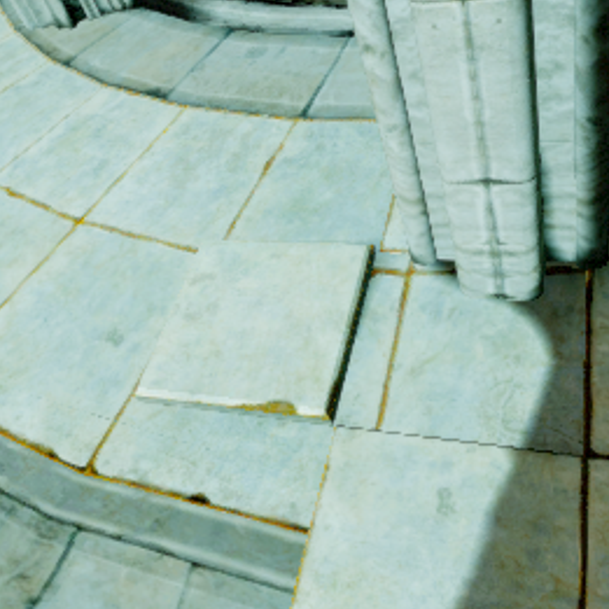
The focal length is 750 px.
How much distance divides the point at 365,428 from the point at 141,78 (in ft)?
9.29

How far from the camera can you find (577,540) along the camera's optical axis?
222cm

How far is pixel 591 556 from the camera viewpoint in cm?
219

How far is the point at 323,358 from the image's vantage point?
276 cm

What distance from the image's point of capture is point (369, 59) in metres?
2.25

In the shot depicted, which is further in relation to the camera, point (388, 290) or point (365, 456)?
point (388, 290)

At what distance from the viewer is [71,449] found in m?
2.89

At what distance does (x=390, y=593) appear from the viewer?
2.26 m

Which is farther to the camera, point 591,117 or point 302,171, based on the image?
point 302,171

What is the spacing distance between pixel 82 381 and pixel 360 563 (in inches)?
54.6

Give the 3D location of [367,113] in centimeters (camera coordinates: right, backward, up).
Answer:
(31, -367, 97)

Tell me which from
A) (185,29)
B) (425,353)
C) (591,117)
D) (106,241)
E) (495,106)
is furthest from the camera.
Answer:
(185,29)

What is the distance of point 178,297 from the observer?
3130mm

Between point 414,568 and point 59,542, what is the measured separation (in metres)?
1.23

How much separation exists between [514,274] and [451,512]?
85cm

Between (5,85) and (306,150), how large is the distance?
8.13ft

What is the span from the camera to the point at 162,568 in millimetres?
2518

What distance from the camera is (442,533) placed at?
233cm

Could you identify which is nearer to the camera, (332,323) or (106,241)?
(332,323)

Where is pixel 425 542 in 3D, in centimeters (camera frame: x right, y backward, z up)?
(35, -232, -69)

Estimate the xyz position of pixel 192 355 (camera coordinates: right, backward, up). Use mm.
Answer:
(-441, -2923, -185)

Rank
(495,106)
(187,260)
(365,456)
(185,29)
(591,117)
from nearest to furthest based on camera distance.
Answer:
(495,106)
(591,117)
(365,456)
(187,260)
(185,29)

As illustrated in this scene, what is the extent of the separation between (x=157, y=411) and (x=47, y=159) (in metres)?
1.98
